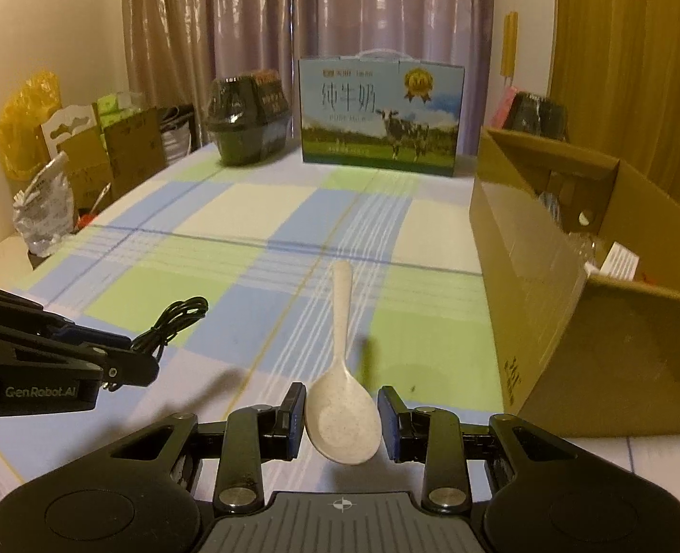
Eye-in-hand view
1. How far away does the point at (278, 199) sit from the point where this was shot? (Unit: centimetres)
The camera is 51.0 cm from the point at (278, 199).
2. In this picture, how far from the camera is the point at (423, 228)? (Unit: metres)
0.437 m from the camera.
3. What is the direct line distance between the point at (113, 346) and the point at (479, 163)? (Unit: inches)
I get 16.3 in.
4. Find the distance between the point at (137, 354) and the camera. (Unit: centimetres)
It's about 17.6 cm away.
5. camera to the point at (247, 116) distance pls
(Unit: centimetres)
Somewhere near 57.3 cm.
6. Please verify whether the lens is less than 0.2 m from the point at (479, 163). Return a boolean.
False
